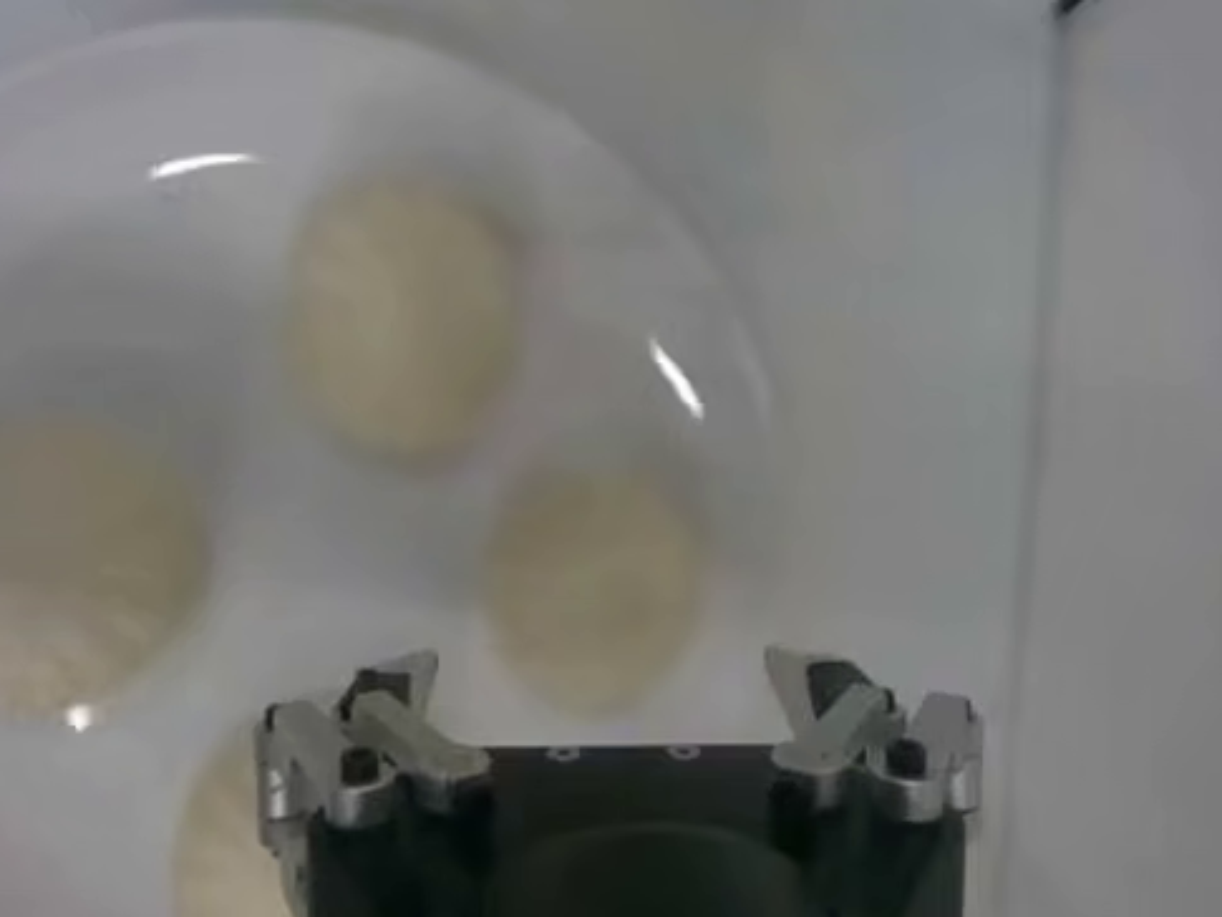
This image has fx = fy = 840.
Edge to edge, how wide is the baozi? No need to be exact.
8 cm
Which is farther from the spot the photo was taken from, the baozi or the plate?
the baozi
